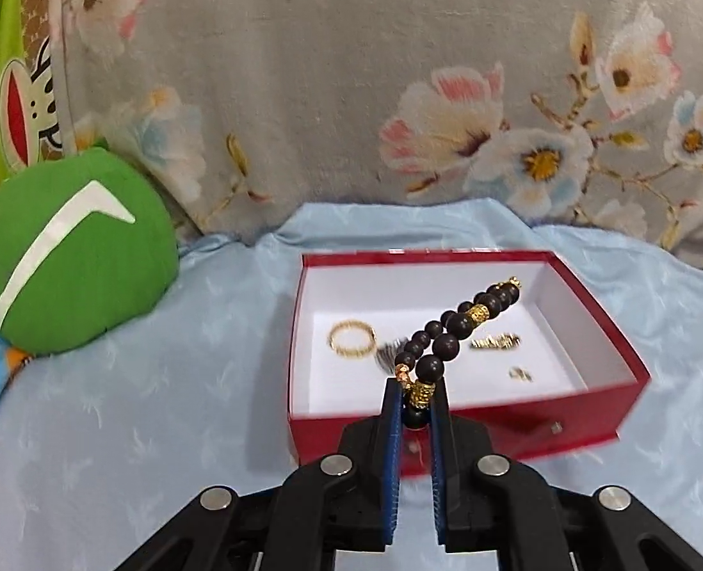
### I want to know how far the light blue bedsheet at (126, 447) is from the camera.
33.5 centimeters

### distance camera the grey floral quilt at (414, 62)
45.9 centimeters

### From where the camera stands, is the open red box at (599, 344) or point (139, 137) closer?
The open red box at (599, 344)

### Point (347, 132) — depth?
54.2 centimeters

### How far do you reckon the grey floral quilt at (414, 62) is from the light blue bedsheet at (126, 447)?
56.9 centimeters

